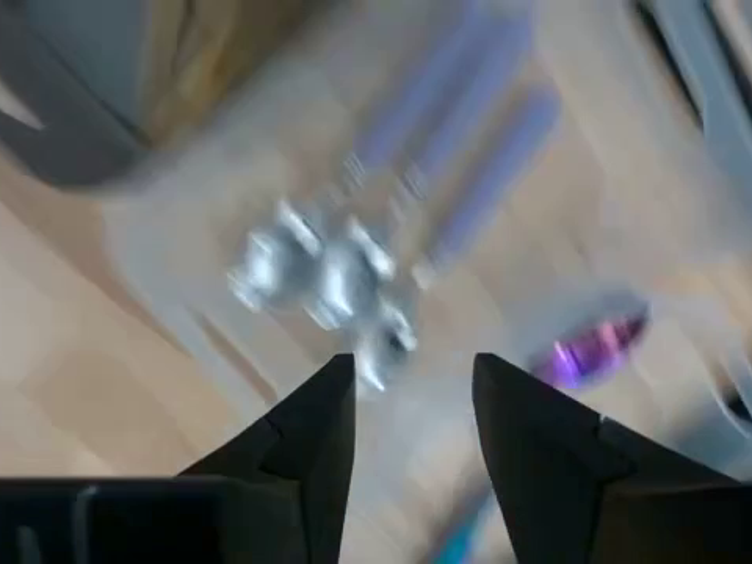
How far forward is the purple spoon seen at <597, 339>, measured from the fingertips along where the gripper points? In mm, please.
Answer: About 137mm
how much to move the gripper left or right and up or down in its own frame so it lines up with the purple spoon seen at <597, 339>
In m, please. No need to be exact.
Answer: Right 0.10m, down 0.06m
